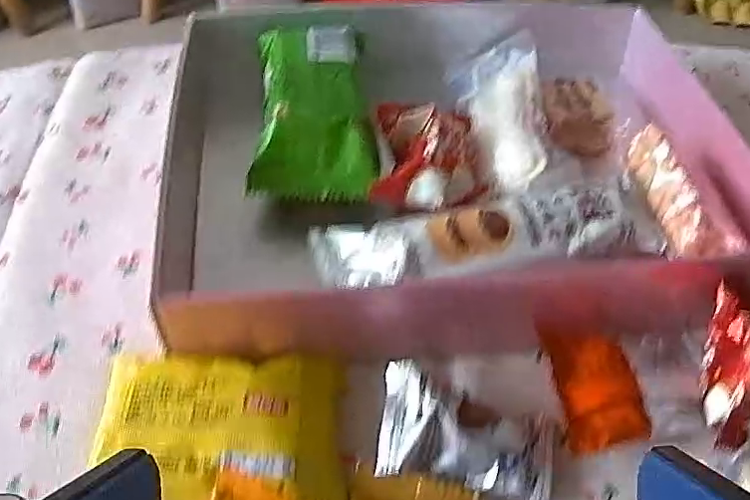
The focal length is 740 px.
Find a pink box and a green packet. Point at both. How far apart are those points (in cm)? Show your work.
Pink box: at (455, 313), depth ≈ 25.8 cm
Green packet: at (311, 124), depth ≈ 30.5 cm
Difference in the image plane ≈ 9.5 cm
Depth difference = 30.5 - 25.8 = 4.7 cm
Distance = sqrt(difference in the image plane^2 + depth difference^2) = sqrt(9.5^2 + 4.7^2) = 10.6 cm
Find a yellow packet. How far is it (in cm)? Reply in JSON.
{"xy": [216, 417], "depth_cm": 23.3}
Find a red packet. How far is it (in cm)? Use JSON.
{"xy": [420, 158], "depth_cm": 30.5}
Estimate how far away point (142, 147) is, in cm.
35.8
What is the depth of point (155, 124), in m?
0.372
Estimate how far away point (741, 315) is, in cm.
25.6
